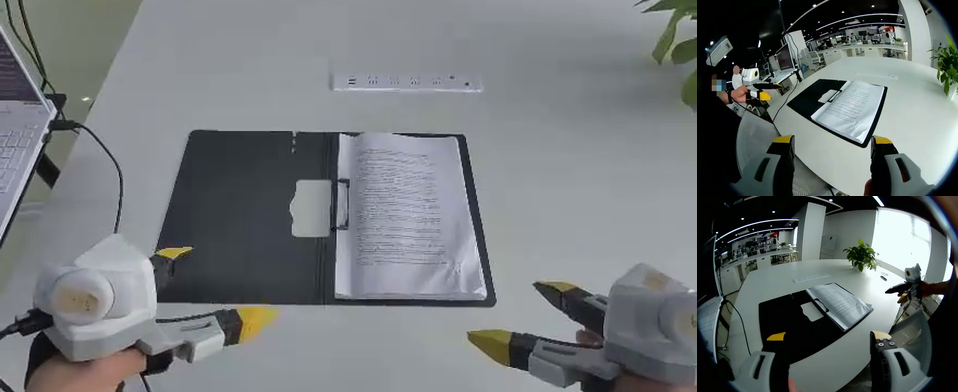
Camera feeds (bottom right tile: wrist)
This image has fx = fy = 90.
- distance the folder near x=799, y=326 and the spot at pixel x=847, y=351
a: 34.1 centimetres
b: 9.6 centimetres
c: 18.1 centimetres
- c: 18.1 centimetres
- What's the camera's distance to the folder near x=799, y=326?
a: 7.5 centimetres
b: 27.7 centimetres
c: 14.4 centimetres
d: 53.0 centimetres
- b: 27.7 centimetres
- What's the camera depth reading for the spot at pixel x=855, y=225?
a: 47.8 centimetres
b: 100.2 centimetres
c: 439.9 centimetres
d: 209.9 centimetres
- d: 209.9 centimetres
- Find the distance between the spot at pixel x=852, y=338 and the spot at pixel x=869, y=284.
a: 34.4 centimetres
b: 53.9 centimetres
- b: 53.9 centimetres
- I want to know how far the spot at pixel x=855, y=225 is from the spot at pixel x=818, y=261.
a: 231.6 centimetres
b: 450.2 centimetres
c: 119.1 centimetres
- a: 231.6 centimetres
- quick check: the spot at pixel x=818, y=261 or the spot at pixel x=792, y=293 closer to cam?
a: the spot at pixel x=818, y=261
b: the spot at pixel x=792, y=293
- b: the spot at pixel x=792, y=293
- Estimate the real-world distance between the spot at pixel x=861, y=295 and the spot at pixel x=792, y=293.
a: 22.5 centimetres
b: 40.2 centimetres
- b: 40.2 centimetres
